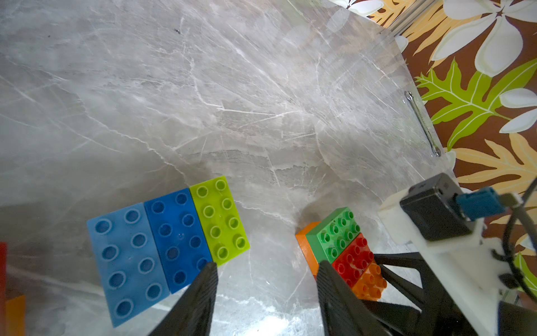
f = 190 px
1. If the gripper wants to steer clear of the lime brick at (221, 219), which way should it move laterally? Answer in JSON.
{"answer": "right"}
2. Going by the photo, to move the lime brick at (221, 219) to where the light blue brick at (128, 261) is, would you go right or left? Answer in JSON.
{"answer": "left"}
3. If the dark blue brick at (179, 238) stays put, must the gripper move to the right to align with it? Answer in JSON.
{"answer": false}
